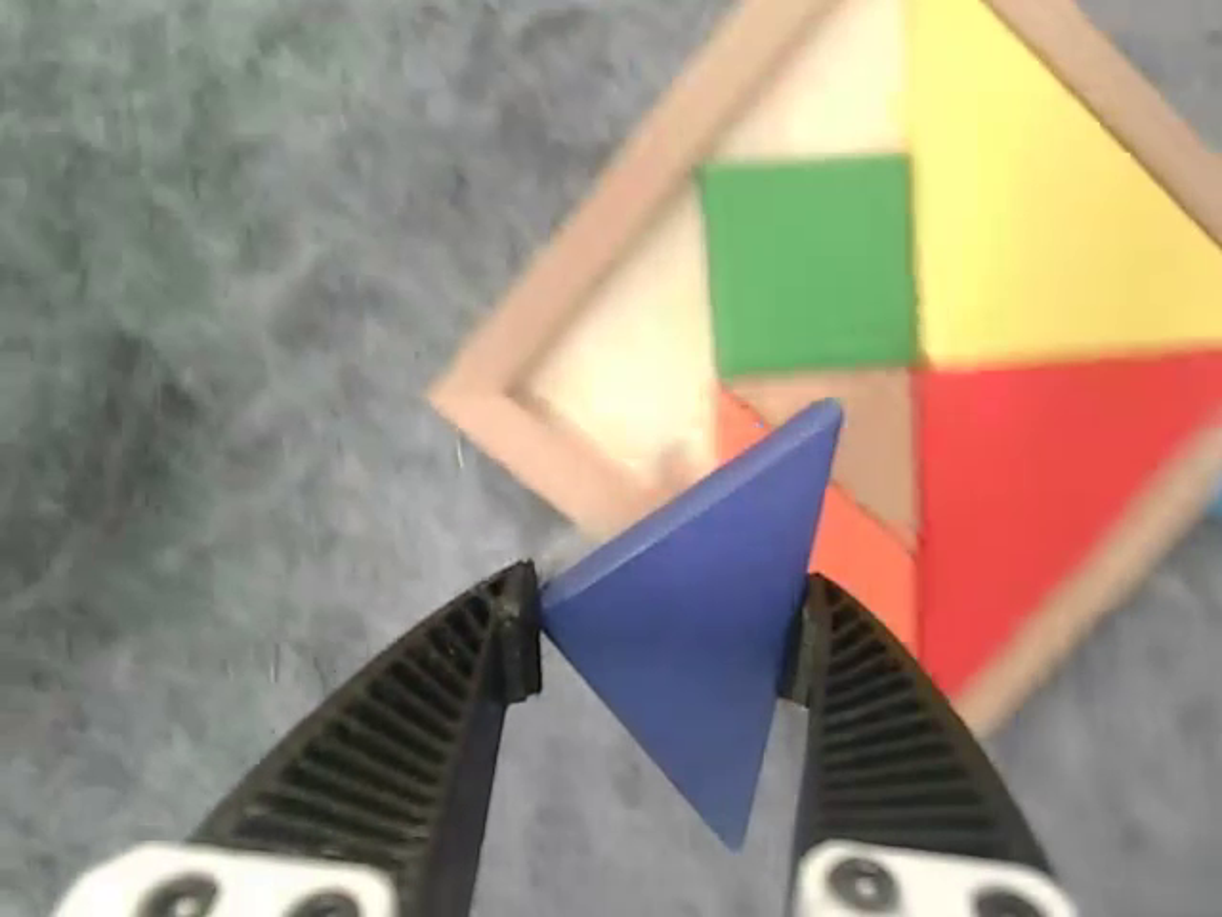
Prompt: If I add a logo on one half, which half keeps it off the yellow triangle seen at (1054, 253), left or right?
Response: Left.

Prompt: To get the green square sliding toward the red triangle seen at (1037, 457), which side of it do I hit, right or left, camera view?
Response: Left.

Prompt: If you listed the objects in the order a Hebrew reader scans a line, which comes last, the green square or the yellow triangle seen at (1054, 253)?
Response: The green square.

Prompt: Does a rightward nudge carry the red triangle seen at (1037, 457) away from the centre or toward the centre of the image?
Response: Away from the centre.

